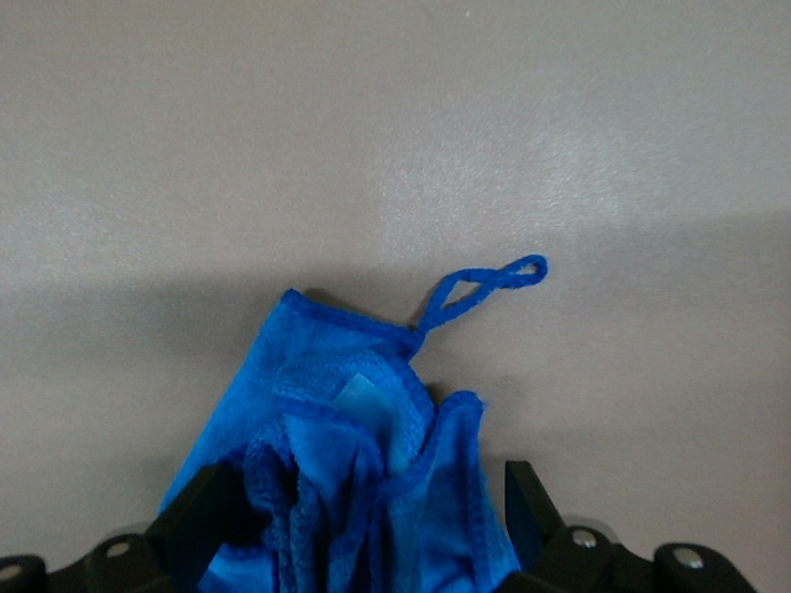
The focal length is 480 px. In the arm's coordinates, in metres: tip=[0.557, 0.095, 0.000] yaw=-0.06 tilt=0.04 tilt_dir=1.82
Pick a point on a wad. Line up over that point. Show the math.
Wad: pixel (359, 471)
Spot straight below the gripper: (366, 472)
Gap right in the picture ≈ 0.000 m
Gap up in the picture ≈ 0.012 m
Picture right, in the arm's axes = (cos(yaw), sin(yaw)) = (cos(-0.06), sin(-0.06)) = (0.998, -0.060)
Picture up, in the arm's axes = (-sin(yaw), cos(yaw)) = (0.060, 0.998)
Move = gap right · picture right + gap up · picture up = 0.000 · (0.998, -0.060) + 0.012 · (0.060, 0.998) = (0.001, 0.012) m
Target = tip + move = (0.557, 0.095) + (0.001, 0.012) = (0.558, 0.107) m
Distance to move = √(0.001² + 0.012²) = 0.012 m
Lined up before moving (within 0.02 m)? 0.012 < 0.02, so yes
